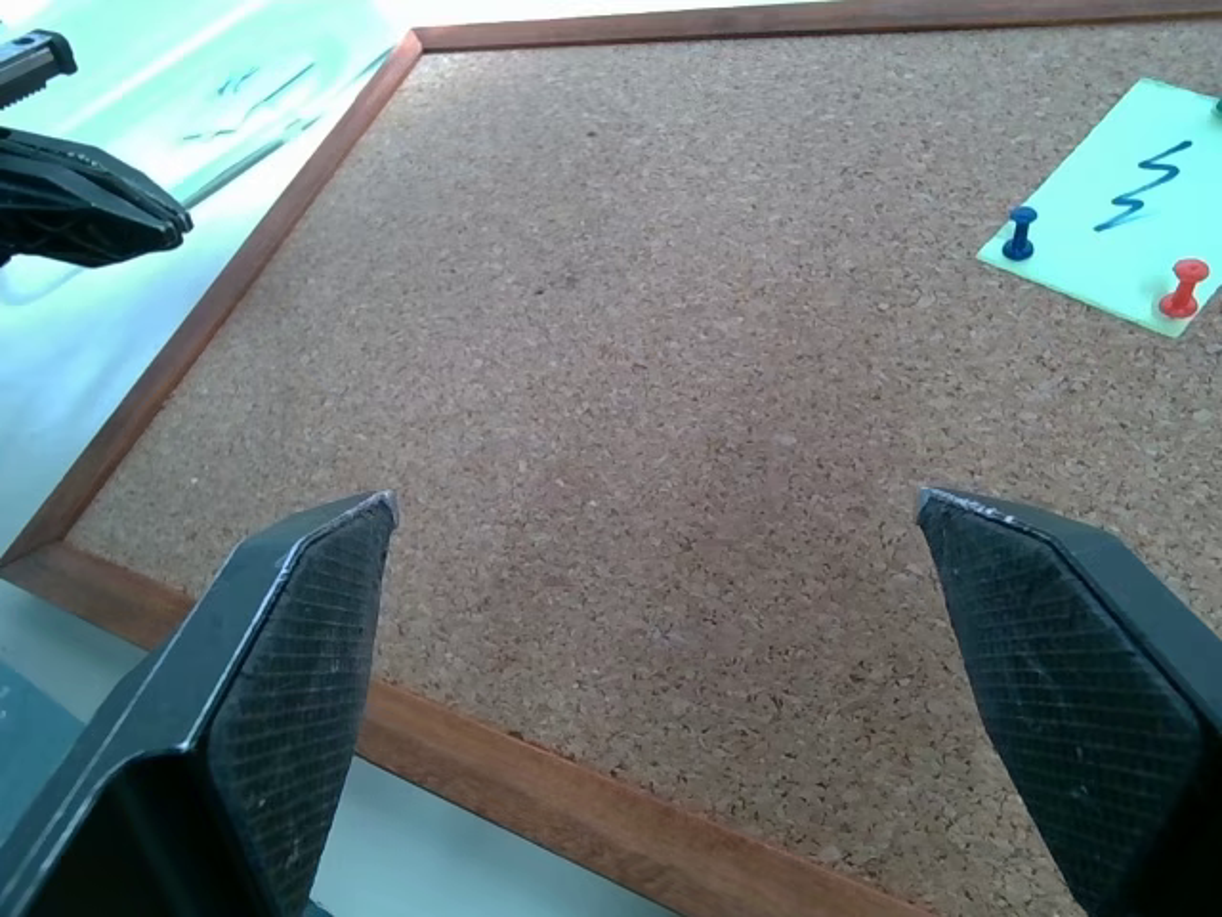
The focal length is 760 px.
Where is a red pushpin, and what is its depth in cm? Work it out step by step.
Location: (1184, 293)
Opposite edges: (1175, 317), (1193, 258)
Apparent span = √((1193 − 1175)² + (317 − 258)²) = 62 px
True span ≈ 1.4 cm
Depth = focal length × true span / apparent span = 760 × 1.4 / 62 = 17.2 cm
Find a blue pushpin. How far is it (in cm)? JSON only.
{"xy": [1020, 234], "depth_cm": 19.7}
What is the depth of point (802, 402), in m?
0.199
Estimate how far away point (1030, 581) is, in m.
0.077
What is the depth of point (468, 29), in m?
0.350
